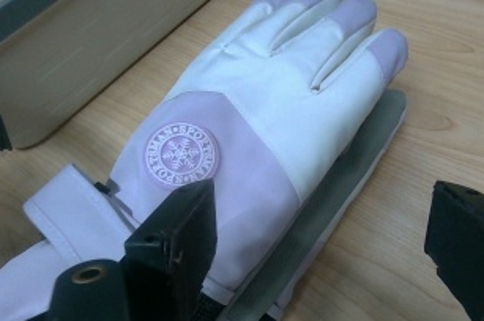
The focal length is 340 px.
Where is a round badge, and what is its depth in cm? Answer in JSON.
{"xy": [180, 151], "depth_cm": 13.9}
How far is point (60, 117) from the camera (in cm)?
27.8
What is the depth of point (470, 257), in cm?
8.0
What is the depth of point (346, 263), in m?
0.177
